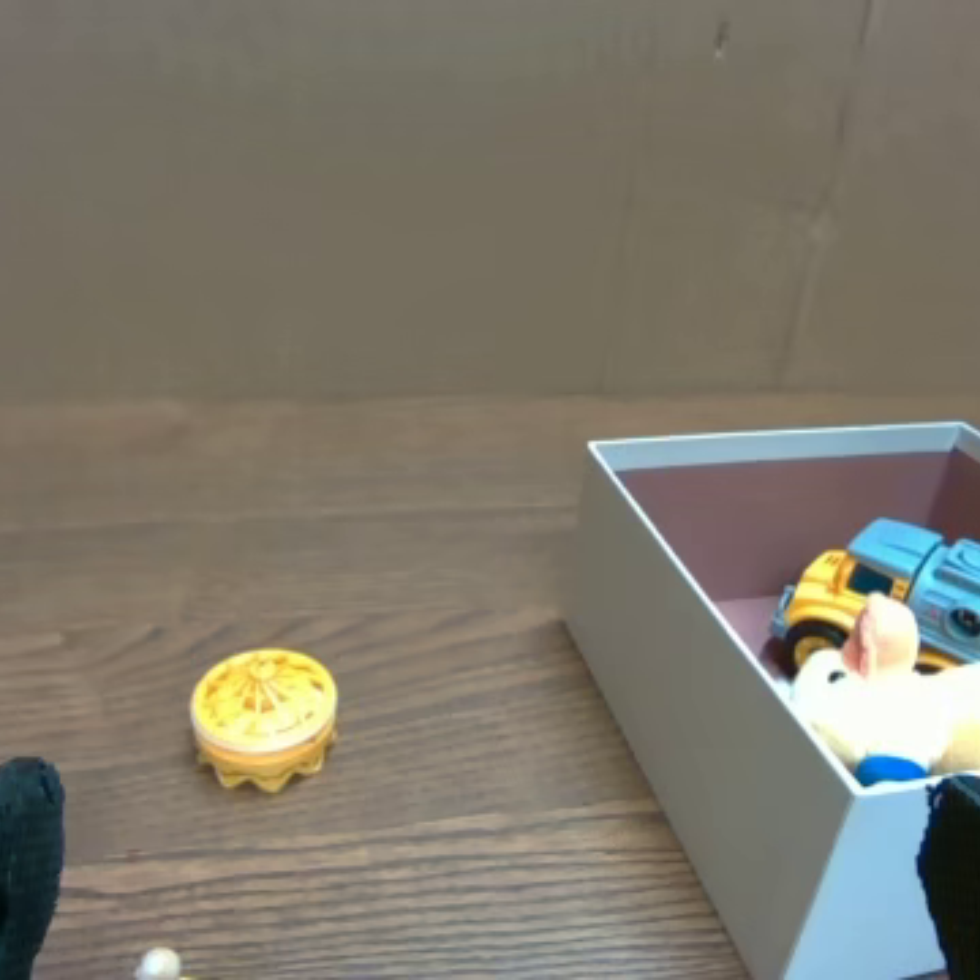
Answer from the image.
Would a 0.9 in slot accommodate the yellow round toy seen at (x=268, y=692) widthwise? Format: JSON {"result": false}
